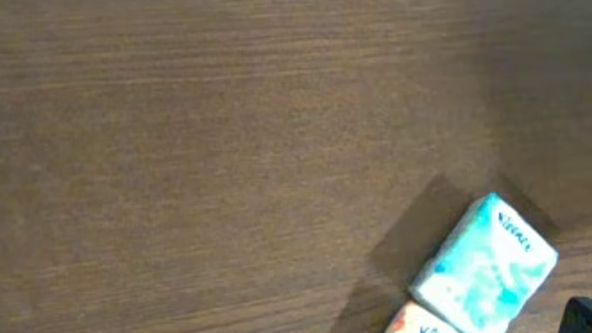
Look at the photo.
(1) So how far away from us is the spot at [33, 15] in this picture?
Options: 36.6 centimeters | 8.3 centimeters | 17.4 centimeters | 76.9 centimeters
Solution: 36.6 centimeters
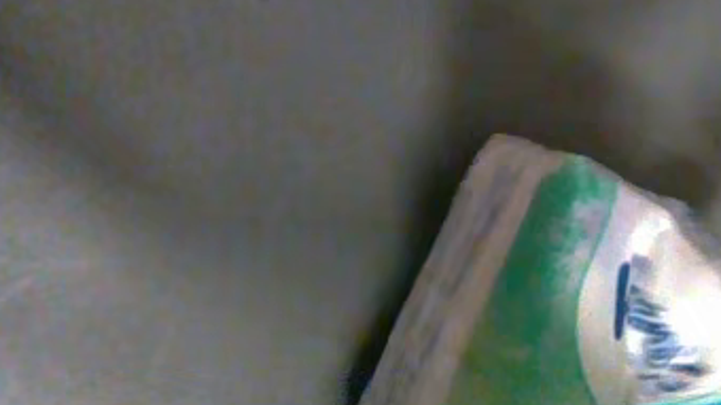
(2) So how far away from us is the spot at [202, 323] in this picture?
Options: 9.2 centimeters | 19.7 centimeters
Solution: 9.2 centimeters
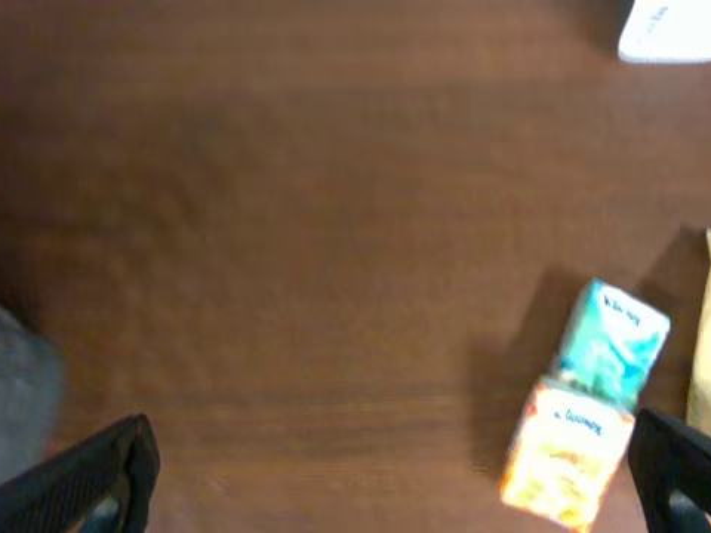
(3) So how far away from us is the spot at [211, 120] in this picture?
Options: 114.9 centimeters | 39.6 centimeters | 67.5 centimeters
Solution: 39.6 centimeters
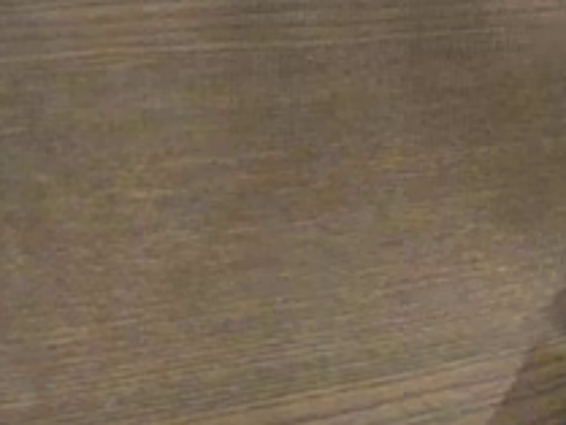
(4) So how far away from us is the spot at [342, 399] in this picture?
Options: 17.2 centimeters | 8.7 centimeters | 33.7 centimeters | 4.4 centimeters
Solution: 33.7 centimeters
